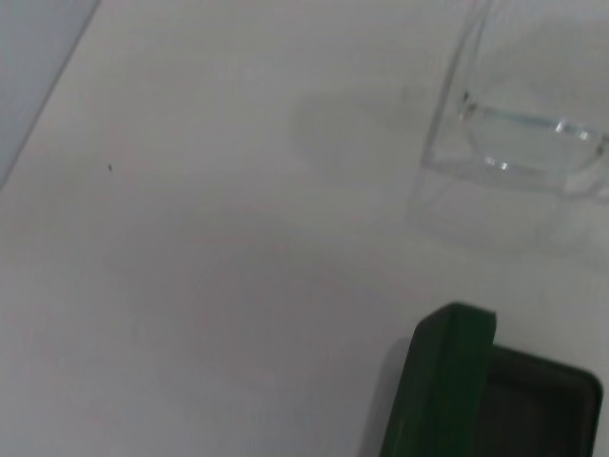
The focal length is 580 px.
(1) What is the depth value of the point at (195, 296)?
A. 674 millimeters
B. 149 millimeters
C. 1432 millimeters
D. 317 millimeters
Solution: D
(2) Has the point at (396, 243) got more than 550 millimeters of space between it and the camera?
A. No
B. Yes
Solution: A
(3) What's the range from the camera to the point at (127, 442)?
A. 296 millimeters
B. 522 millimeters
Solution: A
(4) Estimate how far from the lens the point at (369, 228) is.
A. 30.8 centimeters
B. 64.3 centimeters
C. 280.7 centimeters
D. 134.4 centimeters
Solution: A
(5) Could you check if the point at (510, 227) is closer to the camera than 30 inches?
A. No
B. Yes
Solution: B
